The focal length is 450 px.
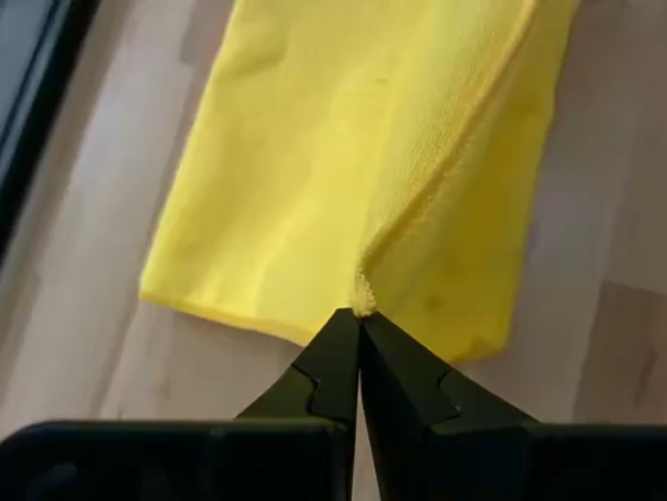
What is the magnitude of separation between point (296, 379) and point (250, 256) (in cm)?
15.1

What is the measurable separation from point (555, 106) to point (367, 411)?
182 mm

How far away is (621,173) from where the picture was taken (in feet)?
0.658

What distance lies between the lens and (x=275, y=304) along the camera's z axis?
20.4cm

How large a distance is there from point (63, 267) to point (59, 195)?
0.042m

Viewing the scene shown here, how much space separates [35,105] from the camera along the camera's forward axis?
26.1cm

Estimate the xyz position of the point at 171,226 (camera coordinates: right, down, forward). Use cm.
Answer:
(-7.9, -1.2, 21.9)

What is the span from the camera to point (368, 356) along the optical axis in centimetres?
8.5

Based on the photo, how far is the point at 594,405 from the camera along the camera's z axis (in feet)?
0.623

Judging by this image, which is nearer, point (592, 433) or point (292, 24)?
point (592, 433)

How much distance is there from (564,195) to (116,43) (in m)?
0.256

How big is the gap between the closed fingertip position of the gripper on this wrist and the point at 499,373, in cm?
11.5

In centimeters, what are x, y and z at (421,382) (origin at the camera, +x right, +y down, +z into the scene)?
(1.3, 2.0, 6.9)

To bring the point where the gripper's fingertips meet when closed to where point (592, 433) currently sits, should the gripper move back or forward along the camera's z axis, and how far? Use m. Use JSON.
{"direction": "back", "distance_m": 0.074}

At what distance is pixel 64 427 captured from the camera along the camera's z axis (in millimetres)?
33

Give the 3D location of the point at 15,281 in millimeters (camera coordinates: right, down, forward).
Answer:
(-180, 18, 248)

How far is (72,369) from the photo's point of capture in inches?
9.25

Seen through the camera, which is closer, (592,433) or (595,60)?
(592,433)

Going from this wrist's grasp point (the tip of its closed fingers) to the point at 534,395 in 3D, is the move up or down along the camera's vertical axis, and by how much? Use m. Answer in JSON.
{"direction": "down", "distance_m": 0.043}

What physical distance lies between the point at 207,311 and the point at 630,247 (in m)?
0.192

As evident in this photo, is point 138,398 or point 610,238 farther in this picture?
point 138,398

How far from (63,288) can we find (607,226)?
274mm

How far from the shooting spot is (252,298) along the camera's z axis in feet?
0.686

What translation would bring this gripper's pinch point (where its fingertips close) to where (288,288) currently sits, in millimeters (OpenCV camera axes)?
(-28, -3, 95)

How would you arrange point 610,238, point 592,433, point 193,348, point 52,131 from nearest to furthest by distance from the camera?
point 592,433, point 610,238, point 193,348, point 52,131

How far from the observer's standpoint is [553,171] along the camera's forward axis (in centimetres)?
20.6

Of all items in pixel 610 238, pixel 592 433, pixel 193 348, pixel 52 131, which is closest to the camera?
pixel 592 433
